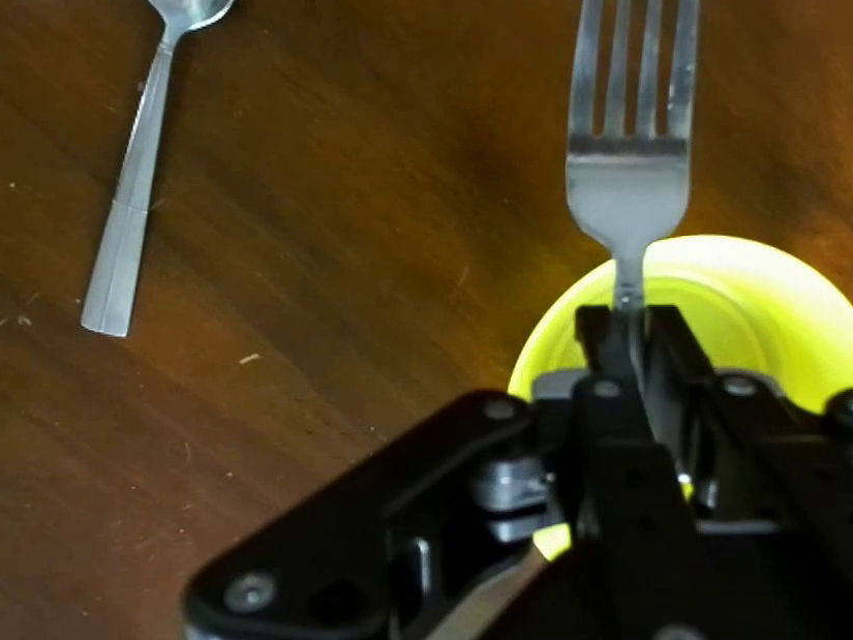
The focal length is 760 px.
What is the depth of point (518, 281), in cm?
26.8
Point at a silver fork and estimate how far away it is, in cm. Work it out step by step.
Position in the image: (628, 186)
Opposite edges: (569, 117), (692, 123)
Size in pixels = sqrt((692 - 569)^2 + (123 - 117)^2) = 123 px
True size: about 2.8 cm
Distance from the camera = focal length * true size / size in pixels = 760 * 2.8 / 123 = 17.3 cm
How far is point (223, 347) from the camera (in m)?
0.264
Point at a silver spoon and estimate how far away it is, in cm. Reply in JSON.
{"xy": [152, 119], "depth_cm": 25.1}
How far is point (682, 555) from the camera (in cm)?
8.1
